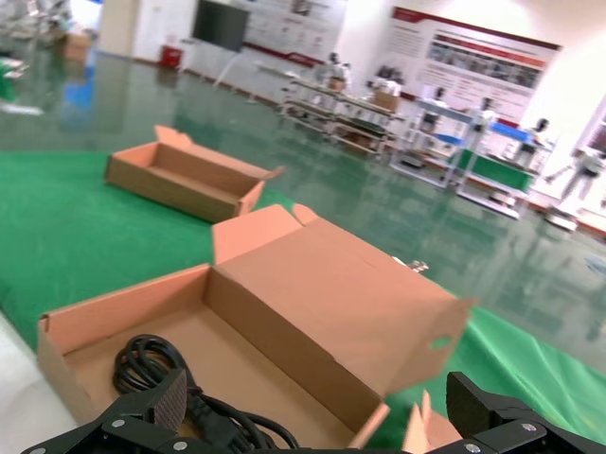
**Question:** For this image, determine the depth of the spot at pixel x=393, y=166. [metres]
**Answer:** 5.792 metres.

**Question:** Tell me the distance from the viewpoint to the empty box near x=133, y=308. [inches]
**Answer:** 14.3 inches.

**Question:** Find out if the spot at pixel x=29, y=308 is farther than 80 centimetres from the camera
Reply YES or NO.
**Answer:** NO.

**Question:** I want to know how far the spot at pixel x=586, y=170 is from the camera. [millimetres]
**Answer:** 4732 millimetres.

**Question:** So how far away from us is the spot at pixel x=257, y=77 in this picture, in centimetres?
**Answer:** 695.2 centimetres.

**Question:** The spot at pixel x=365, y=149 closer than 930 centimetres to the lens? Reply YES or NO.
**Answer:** YES.

